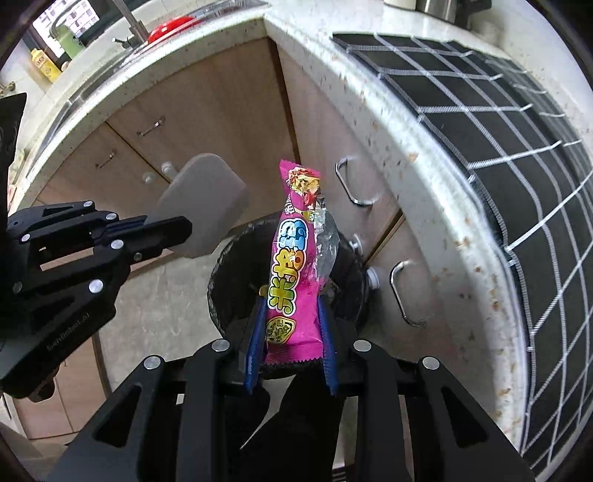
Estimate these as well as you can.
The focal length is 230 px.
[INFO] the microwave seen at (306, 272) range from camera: No microwave in view
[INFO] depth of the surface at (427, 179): 0.098m
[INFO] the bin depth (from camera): 0.357m
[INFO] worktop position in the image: (426, 174)
